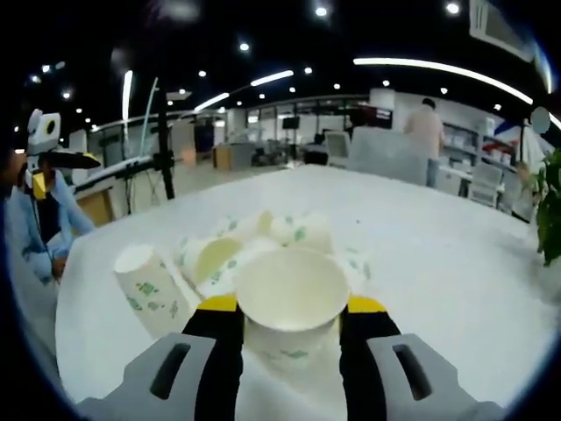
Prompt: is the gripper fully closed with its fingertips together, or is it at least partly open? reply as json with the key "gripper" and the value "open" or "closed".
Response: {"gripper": "open"}

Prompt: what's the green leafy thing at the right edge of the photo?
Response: it looks like a plant.

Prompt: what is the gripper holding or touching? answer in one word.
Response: cup

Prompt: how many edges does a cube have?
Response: twelve edges

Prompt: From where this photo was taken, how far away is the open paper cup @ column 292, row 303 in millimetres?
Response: approximately 89 millimeters

